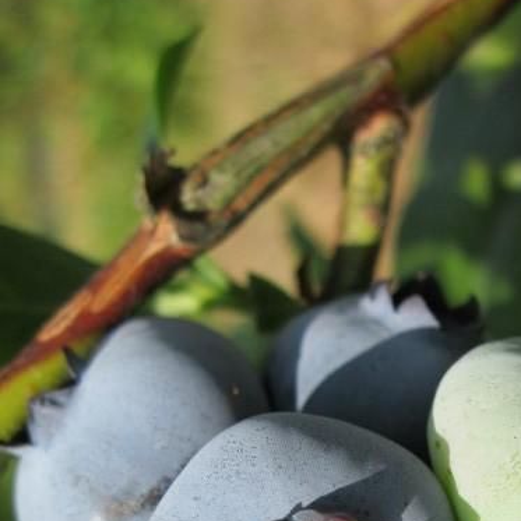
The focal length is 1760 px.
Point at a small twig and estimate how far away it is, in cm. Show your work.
Pixel: (365, 200)
Edges: (341, 295), (386, 111)
Apparent size = √((386 − 341)² + (295 − 111)²) = 189 px
True size ≈ 1.3 cm
Distance = focal length × true size / apparent size = 1760 × 1.3 / 189 = 12.1 cm
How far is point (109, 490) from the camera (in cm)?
10.0
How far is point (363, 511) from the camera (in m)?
0.088
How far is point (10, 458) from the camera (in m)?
0.108
